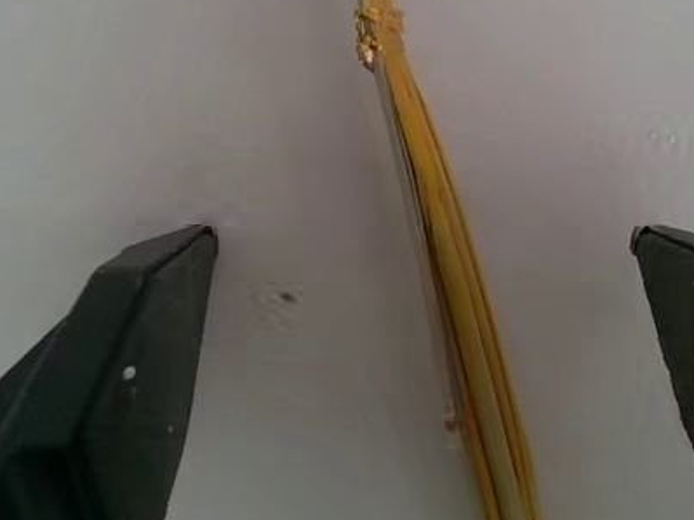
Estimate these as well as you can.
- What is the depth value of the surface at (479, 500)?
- 111 millimetres.
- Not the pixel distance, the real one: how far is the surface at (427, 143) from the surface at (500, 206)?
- 17 millimetres.
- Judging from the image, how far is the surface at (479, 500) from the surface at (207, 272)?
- 56 millimetres.
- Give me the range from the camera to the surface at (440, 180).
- 108 millimetres.
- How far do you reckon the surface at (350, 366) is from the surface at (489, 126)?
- 46 millimetres.
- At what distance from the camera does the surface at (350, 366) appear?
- 113 millimetres.
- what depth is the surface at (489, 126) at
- 114 millimetres.
